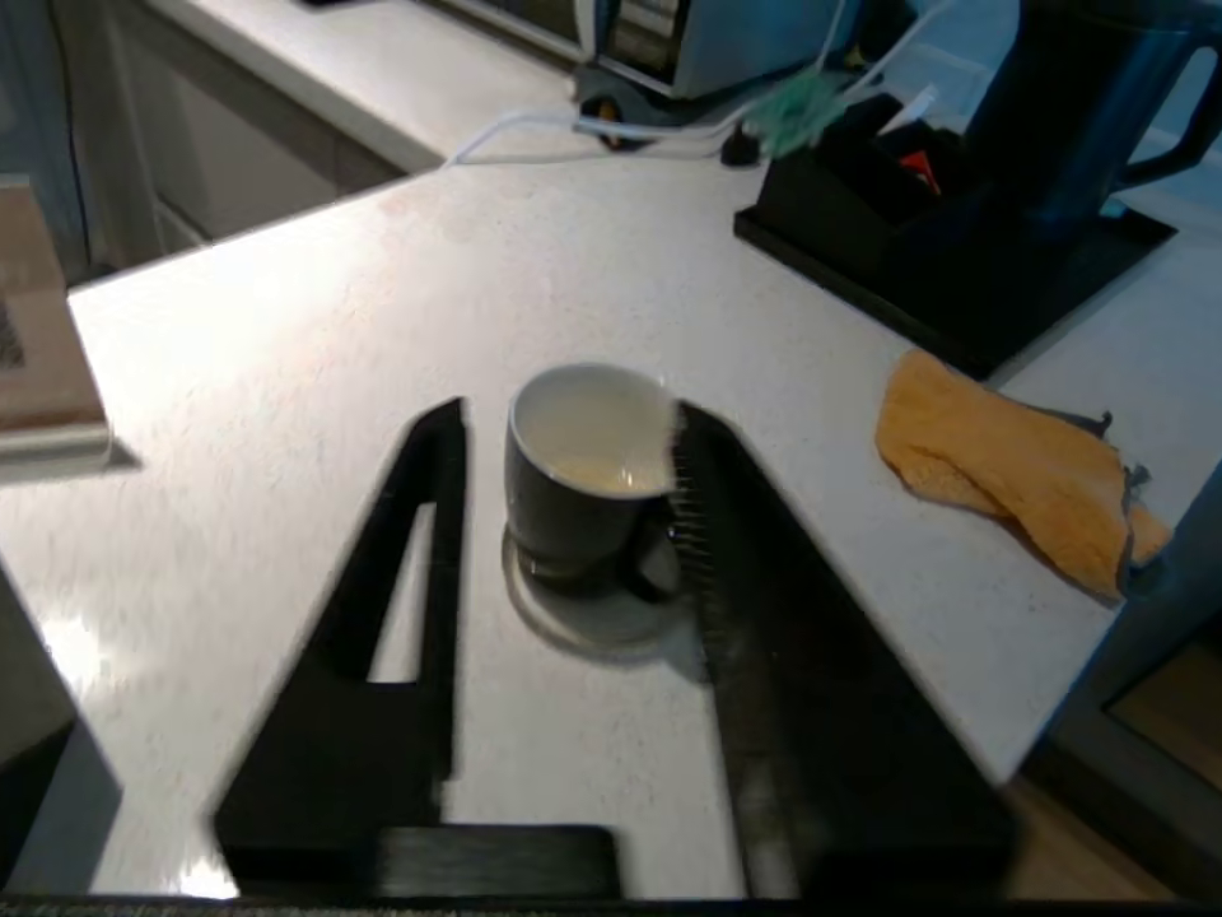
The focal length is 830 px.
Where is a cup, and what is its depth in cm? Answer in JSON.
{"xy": [591, 412], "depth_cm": 40.7}
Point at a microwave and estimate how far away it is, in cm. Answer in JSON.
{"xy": [686, 49], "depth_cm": 78.3}
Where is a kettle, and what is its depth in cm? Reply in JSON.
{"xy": [1100, 52], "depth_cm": 63.5}
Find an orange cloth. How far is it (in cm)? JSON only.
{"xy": [982, 454], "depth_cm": 50.0}
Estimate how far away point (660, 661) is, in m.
0.415
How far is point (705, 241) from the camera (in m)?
0.691
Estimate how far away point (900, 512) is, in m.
0.498
